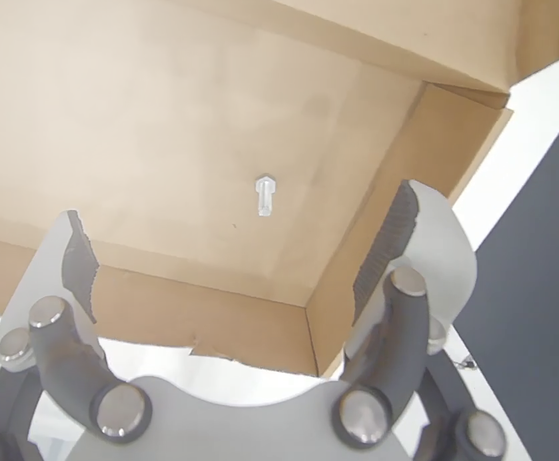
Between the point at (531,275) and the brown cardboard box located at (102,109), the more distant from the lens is the point at (531,275).
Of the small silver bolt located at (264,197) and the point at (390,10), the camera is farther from the small silver bolt located at (264,197).
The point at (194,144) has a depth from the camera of 7.9 inches.
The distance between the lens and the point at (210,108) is 7.4 inches.
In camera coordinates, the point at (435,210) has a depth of 4.0 inches.
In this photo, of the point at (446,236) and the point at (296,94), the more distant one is the point at (296,94).
